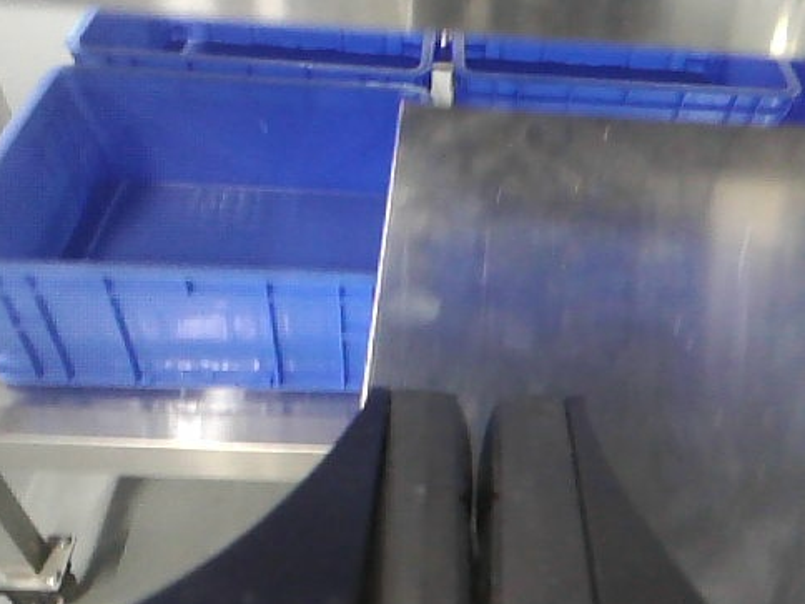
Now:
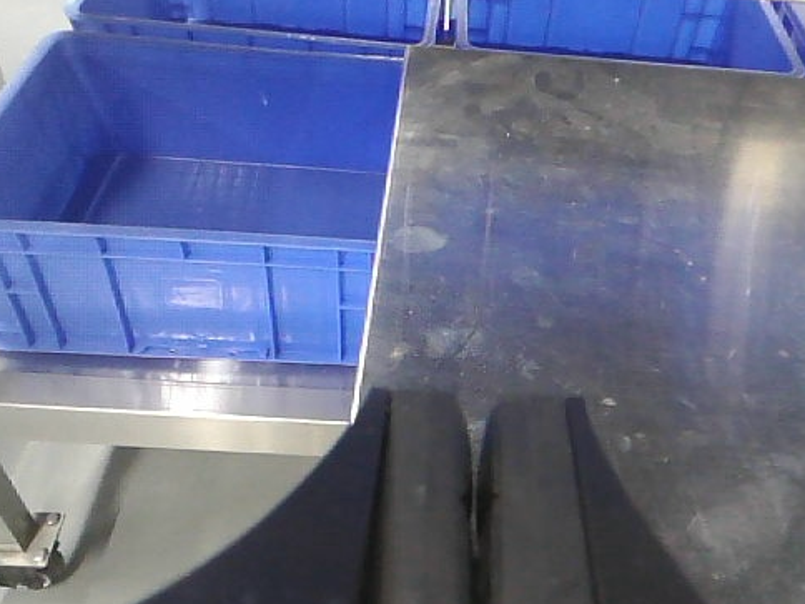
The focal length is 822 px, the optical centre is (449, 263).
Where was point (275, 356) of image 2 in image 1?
[279, 385]
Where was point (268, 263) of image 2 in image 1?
[271, 295]
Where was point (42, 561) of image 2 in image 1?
[55, 583]
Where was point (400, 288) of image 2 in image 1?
[397, 357]
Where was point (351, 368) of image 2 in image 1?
[354, 396]
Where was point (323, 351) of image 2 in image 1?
[326, 379]
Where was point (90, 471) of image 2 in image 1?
[99, 490]
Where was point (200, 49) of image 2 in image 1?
[199, 80]
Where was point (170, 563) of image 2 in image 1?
hidden
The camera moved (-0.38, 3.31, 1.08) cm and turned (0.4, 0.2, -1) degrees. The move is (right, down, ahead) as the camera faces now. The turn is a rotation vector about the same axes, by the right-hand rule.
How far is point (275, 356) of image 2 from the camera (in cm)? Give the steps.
Same point in image 1: (279, 385)
Lens distortion: small
Without the rotation = (279, 385) rotated by (-0.4, -0.2, 1) degrees = (274, 388)
Parallax in y = 388 - 356 = 32 px
Pixels from centre = 388 - 263 = 125 px
Depth = (focal length * move down - pixels from centre * move ahead) / parallax = (822 * 3.31 - 125 * 1.08) / 32 = (2720.82 - 135) / 32 = 2585.82 / 32 = 80.8 cm
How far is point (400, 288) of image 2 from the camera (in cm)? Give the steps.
Same point in image 1: (397, 357)
Lens distortion: small
Without the rotation = (397, 357) rotated by (-0.4, -0.2, 1) degrees = (392, 362)
Parallax in y = 362 - 288 = 74 px
Pixels from centre = 362 - 263 = 99 px
Depth = (focal length * move down - pixels from centre * move ahead) / parallax = (822 * 3.31 - 99 * 1.08) / 74 = (2720.82 - 106.92) / 74 = 2613.9 / 74 = 35.3 cm
